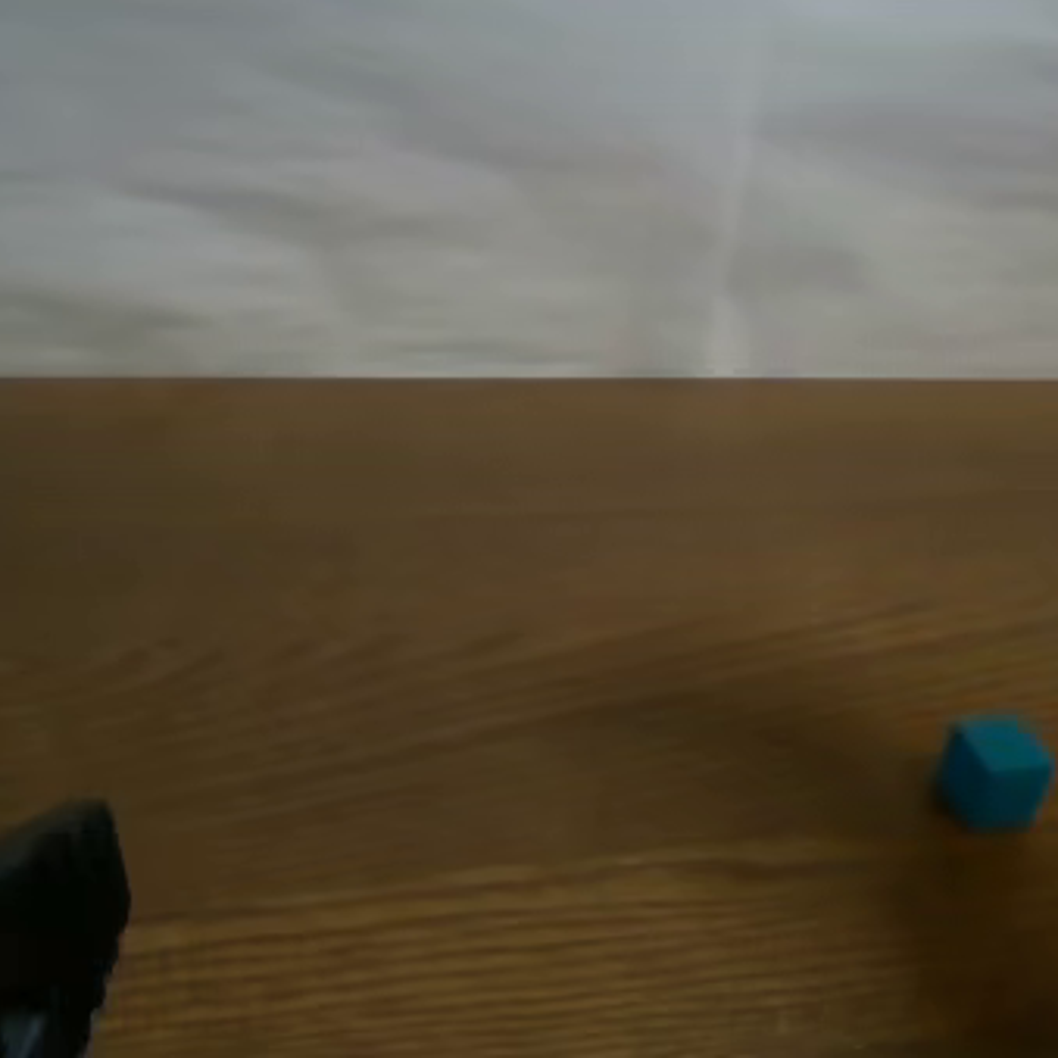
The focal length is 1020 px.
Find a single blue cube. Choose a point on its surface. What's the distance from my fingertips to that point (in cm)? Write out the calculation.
Where the fingertips would meet: at (598, 873), depth ≈ 9.6 cm
Single blue cube: at (994, 772), depth ≈ 34.1 cm
Ahead = object depth - fingertip depth = 34.1 - 9.6 = 24.5 cm
Right of the fingertips ≈ 13.4 cm
Down from the fingertips ≈ 5.7 cm
Straight-line distance = √(ahead² + right² + down²) = √(24.5² + 13.4² + 5.7²) = 28.5 cm
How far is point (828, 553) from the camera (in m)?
0.50
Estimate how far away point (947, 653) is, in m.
0.44
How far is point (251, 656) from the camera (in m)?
0.39
